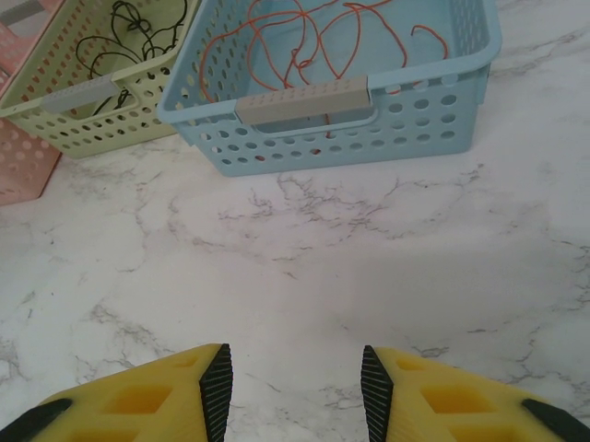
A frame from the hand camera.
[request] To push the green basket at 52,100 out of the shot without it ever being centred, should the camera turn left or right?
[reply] right
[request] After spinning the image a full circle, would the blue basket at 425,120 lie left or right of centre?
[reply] right
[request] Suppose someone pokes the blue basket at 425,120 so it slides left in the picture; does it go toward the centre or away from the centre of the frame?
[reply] toward the centre
